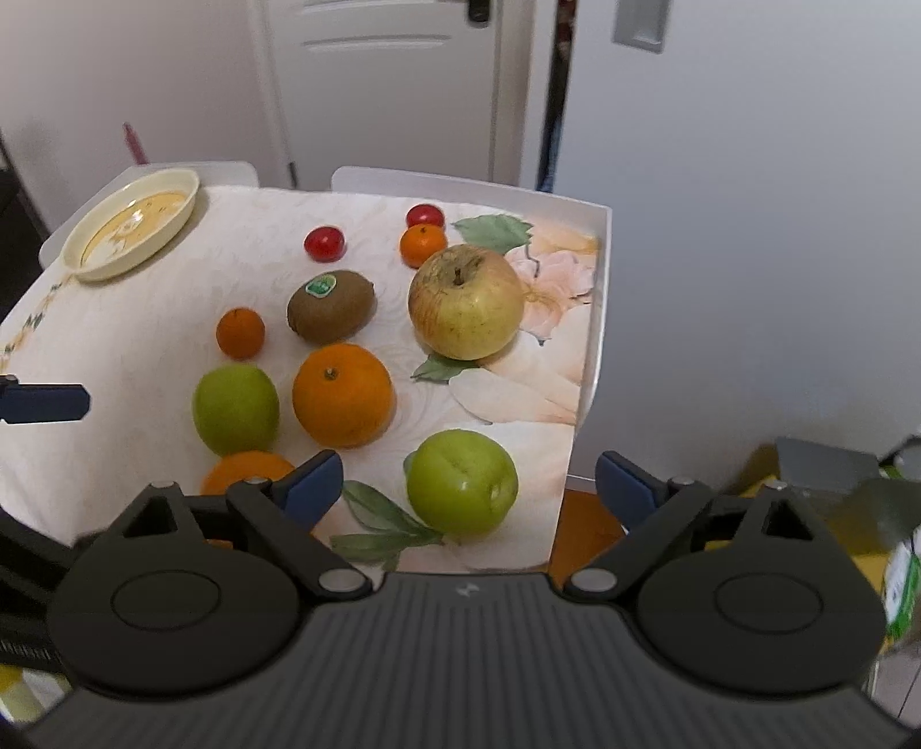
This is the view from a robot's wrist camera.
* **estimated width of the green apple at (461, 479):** 0.052 m.
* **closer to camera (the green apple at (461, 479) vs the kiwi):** The green apple.
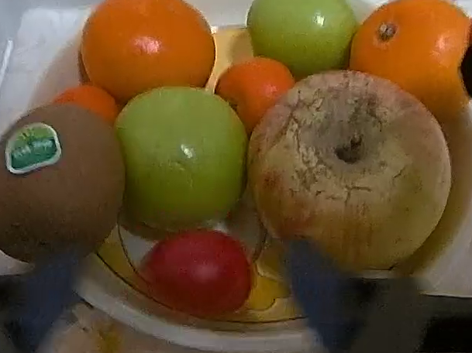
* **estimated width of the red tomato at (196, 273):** 0.038 m.
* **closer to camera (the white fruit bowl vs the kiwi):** The kiwi.
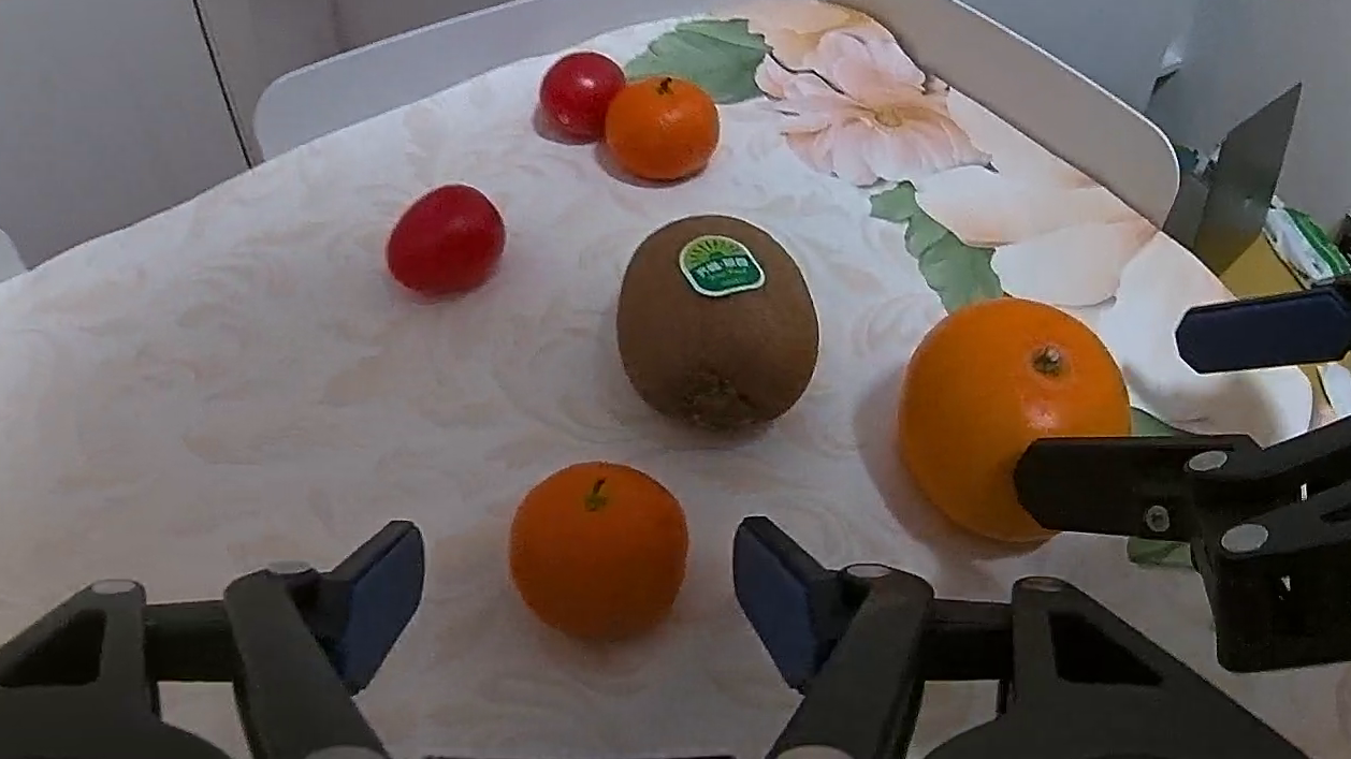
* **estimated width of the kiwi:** 0.048 m.
